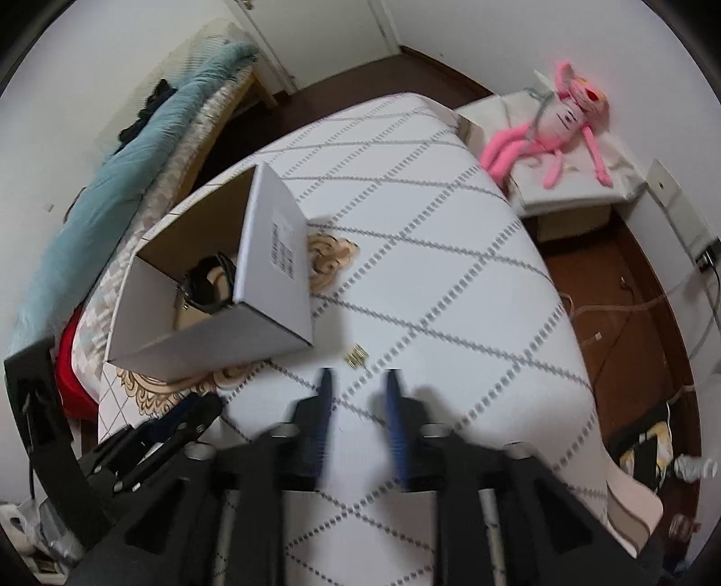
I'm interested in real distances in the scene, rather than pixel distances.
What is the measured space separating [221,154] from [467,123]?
5.960 feet

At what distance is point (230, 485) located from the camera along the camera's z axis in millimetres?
66

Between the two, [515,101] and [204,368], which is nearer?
[204,368]

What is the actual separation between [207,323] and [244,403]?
8.0 centimetres

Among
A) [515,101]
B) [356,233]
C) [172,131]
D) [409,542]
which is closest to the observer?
[409,542]

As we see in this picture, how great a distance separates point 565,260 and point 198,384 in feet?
2.444

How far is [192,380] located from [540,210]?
597 millimetres

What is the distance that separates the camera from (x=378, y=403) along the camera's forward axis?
0.489 feet

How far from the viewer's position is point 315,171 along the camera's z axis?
261 millimetres

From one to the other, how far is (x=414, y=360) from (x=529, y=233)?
1.798 ft

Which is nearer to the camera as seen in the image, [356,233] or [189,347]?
[189,347]

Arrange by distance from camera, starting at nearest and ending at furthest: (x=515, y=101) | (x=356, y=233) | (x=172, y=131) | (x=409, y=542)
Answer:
(x=409, y=542) → (x=356, y=233) → (x=515, y=101) → (x=172, y=131)

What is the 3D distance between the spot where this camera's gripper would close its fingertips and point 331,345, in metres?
0.050

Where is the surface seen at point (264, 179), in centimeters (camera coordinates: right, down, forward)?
(-6.3, -8.5, 16.5)

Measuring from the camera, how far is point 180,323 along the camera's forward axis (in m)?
0.242

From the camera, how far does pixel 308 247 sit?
216 mm

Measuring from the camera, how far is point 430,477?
0.067 meters

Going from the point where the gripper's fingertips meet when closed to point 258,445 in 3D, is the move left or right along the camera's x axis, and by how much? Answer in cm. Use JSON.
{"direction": "left", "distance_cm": 3.1}

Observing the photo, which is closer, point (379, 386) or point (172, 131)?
point (379, 386)

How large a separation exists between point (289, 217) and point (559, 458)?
0.759 ft

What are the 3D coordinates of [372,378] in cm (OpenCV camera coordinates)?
(0.8, 4.2, 15.6)

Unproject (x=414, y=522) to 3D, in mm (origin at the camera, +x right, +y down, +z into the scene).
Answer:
(30, 115, 113)

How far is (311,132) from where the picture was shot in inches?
12.03

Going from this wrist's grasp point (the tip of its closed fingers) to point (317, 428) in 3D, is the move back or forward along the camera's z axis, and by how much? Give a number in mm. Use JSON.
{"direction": "back", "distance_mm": 43}

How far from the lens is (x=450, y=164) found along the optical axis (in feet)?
0.657

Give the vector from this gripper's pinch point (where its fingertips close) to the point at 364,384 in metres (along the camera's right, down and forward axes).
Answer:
(0.002, 0.009, 0.027)

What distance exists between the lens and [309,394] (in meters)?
0.165
